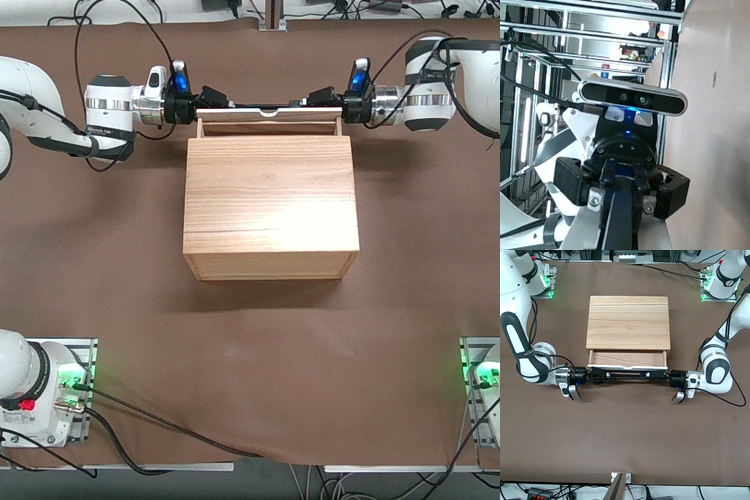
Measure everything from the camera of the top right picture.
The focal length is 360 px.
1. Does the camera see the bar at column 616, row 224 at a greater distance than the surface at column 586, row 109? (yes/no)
No.
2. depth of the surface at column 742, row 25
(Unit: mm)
Approximately 543 mm.
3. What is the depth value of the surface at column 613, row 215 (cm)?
Approximately 18.8 cm.
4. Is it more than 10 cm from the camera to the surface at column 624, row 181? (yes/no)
Yes.
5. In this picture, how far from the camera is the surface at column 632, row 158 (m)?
Approximately 0.294 m.
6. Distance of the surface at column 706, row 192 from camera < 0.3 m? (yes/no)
No.
